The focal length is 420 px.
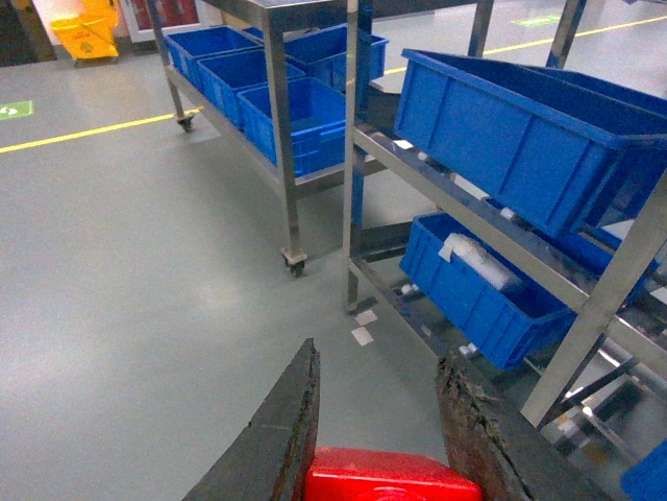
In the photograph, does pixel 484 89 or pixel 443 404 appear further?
pixel 484 89

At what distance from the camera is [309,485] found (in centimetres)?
8.5

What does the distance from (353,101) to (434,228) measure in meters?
0.438

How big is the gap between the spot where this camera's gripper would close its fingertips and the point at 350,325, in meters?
1.302

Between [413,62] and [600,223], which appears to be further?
[413,62]

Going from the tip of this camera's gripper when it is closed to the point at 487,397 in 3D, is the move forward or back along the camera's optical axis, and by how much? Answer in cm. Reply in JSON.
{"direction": "back", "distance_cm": 2.2}

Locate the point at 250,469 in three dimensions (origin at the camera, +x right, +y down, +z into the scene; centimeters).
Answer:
(-1.4, 3.2, 6.4)

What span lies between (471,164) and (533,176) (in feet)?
0.426

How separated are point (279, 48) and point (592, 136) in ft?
2.550

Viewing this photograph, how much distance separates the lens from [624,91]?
1.075m

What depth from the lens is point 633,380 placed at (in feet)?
4.084

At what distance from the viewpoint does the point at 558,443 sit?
111.2 centimetres

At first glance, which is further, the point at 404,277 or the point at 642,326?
the point at 404,277

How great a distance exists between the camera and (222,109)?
67.82 inches

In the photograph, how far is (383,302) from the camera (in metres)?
1.142

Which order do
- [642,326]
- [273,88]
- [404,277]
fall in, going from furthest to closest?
[404,277] → [273,88] → [642,326]

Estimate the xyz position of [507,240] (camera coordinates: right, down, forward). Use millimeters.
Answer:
(271, -33, 675)

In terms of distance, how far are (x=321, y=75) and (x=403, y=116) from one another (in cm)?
106.1

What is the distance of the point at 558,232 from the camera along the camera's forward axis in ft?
2.141

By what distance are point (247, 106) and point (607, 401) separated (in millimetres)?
1471

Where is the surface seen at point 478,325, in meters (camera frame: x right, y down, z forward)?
(0.333, 0.155, 1.000)

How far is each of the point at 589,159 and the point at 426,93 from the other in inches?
13.81

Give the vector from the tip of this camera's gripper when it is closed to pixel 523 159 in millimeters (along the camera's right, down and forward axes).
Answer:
(290, -188, 574)

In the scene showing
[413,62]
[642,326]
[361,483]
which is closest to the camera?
[361,483]

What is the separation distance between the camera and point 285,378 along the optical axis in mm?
84

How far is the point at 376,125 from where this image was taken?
1.013 meters

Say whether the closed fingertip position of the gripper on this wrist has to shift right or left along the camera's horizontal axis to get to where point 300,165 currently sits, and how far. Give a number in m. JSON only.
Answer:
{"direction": "left", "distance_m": 0.134}
